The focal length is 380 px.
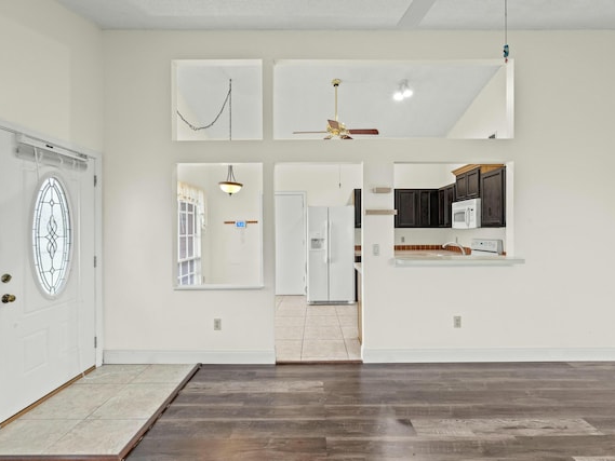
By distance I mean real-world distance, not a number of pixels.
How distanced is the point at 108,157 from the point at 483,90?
501cm

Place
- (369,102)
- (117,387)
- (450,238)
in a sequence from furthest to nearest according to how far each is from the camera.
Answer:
(450,238)
(369,102)
(117,387)

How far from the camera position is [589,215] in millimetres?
3498

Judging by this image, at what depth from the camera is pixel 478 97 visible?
570cm

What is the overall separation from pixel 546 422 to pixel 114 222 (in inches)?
149

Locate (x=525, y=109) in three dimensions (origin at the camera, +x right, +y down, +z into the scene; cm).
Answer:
(203, -112, 350)

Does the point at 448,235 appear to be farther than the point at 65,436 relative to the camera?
Yes

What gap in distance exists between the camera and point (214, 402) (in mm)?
2844

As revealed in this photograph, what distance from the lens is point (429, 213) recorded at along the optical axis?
271 inches

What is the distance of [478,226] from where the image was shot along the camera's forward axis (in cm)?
491

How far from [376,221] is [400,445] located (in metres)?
1.90

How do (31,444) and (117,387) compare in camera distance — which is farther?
(117,387)

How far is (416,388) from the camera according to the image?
3014mm

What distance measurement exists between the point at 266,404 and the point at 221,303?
1121 mm

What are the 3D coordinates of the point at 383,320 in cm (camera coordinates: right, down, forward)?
(71, 84, 357)

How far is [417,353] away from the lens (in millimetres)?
3552

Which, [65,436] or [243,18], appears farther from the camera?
[243,18]

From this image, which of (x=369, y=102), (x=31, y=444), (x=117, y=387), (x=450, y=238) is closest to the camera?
(x=31, y=444)

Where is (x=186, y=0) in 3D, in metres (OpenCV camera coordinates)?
(-0.97, -1.84, 3.09)

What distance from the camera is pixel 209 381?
3.22 m

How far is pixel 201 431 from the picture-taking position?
2.44m

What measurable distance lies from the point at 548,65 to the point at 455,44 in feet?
2.91

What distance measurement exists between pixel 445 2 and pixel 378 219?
1874 millimetres
